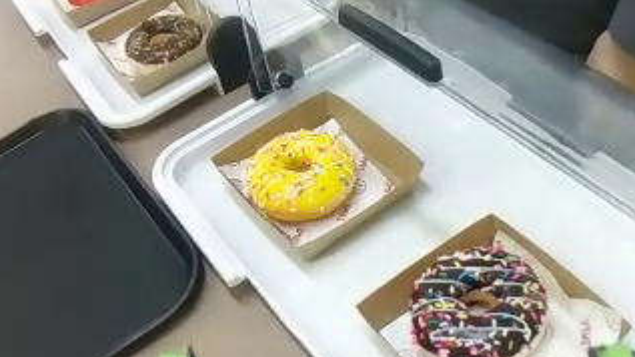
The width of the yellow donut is 9 cm.
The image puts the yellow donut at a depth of 60 cm.
